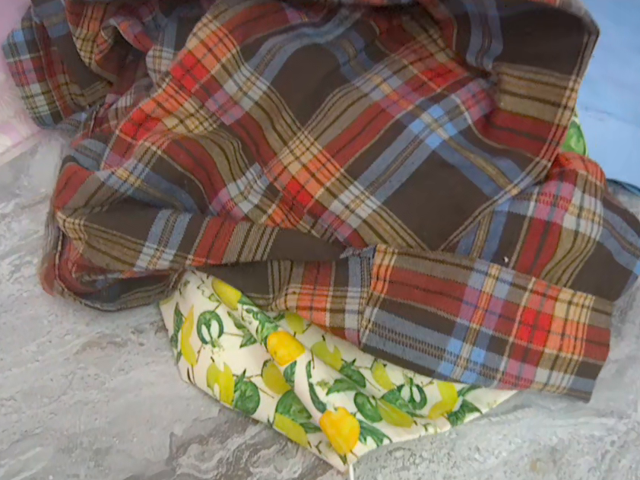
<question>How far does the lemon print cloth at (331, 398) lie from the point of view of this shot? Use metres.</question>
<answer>0.261 metres</answer>
